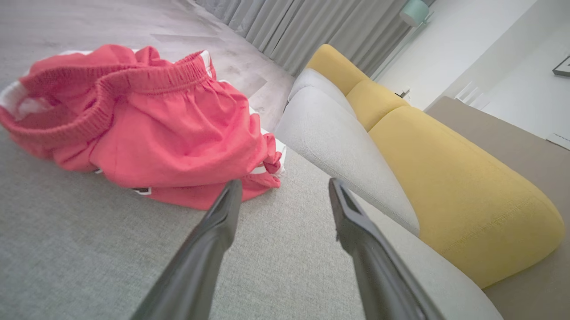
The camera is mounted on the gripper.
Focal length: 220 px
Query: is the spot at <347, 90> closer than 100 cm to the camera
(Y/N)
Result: N.
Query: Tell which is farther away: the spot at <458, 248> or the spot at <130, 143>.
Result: spot at <458, 248>
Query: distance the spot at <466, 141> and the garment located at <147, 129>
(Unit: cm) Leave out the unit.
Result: 123.6
